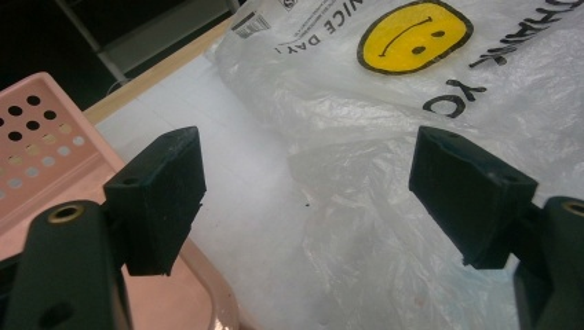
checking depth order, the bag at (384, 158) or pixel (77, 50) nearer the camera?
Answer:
The bag at (384, 158) is in front.
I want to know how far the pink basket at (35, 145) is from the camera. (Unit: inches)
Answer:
It's about 10.1 in away.
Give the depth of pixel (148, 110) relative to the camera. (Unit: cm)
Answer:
That's 32.6 cm.
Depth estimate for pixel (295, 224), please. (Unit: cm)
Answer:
18.8 cm.
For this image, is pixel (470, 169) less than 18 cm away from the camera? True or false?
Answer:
true
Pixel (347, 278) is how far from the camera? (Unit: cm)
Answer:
Around 15.9 cm.
